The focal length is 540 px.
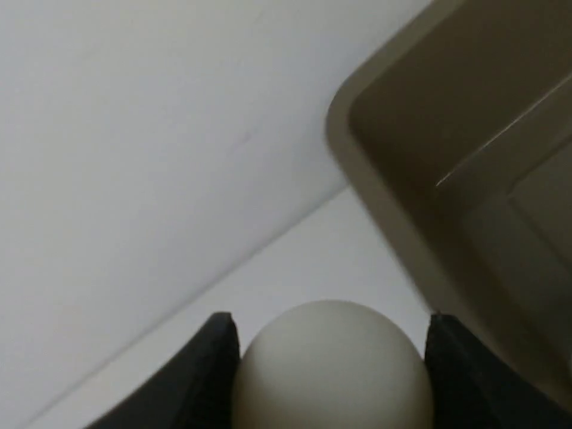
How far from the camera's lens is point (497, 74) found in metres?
0.296

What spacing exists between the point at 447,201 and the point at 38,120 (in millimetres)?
220

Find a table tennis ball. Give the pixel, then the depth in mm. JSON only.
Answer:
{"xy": [332, 376], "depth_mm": 97}

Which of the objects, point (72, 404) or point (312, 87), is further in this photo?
point (72, 404)

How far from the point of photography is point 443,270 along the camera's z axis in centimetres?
21.2

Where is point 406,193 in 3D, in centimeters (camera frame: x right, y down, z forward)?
(6.2, -1.1, 27.3)

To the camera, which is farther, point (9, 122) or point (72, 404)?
point (72, 404)

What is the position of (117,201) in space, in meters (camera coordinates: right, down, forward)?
(-0.093, -0.007, 0.305)

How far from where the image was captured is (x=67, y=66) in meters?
0.234

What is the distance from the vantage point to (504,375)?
0.087 m

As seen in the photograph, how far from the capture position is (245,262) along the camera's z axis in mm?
381

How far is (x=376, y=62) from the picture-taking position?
26.0cm

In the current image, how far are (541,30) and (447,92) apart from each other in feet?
0.205

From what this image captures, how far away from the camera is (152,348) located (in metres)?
0.387

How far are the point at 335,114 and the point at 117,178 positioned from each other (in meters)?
0.120

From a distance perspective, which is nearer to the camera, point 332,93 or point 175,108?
point 175,108

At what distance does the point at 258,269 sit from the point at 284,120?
11.1cm

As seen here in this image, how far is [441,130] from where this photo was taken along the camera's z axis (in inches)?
12.11
